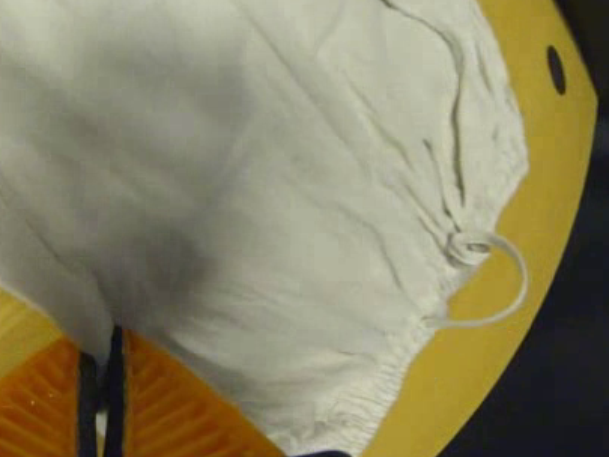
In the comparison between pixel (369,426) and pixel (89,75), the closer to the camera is pixel (89,75).
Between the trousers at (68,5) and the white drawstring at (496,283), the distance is 0.340 meters.
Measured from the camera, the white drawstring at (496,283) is 0.345 meters away.
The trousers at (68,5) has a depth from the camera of 0.139 meters.
